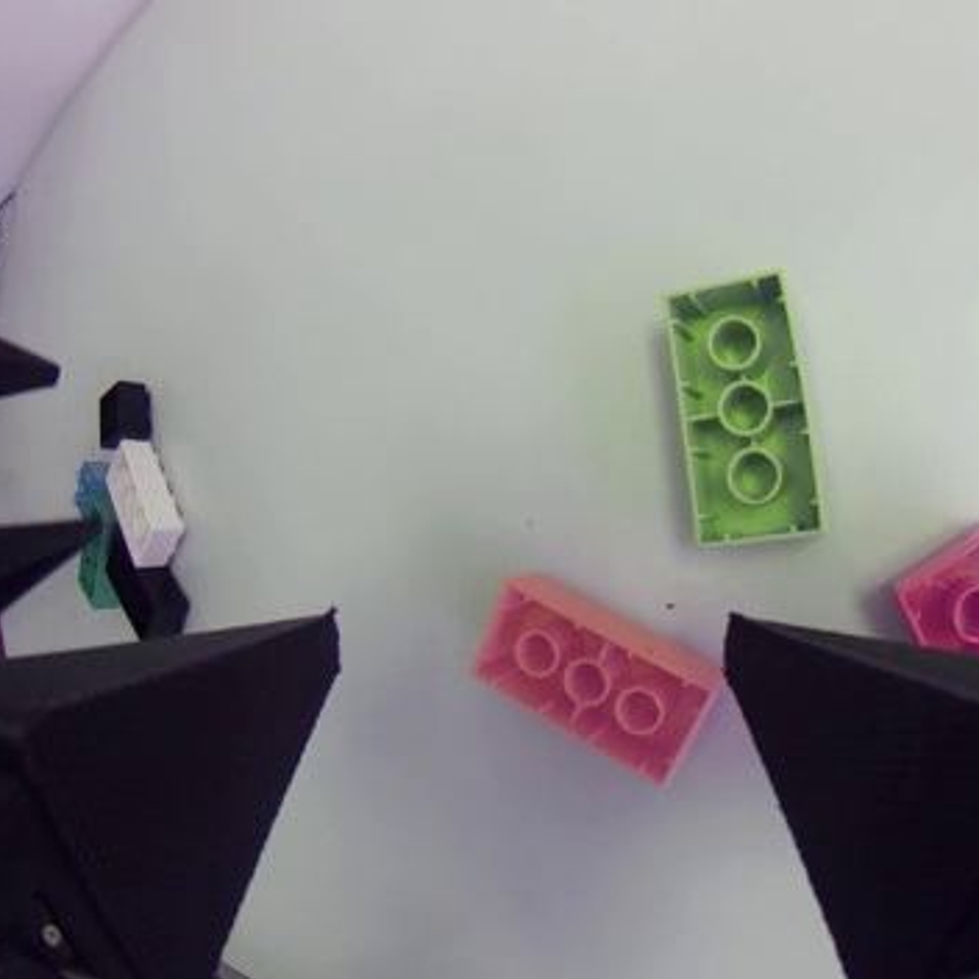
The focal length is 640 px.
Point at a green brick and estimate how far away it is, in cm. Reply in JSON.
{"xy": [735, 360], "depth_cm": 14.8}
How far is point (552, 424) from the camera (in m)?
0.189
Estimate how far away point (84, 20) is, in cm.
43.0
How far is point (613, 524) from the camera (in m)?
0.178
